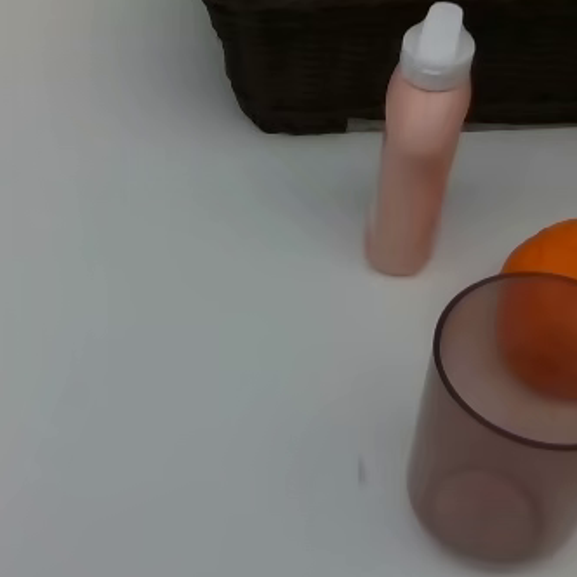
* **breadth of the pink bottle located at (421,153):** 0.030 meters.
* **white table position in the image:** (9,358)
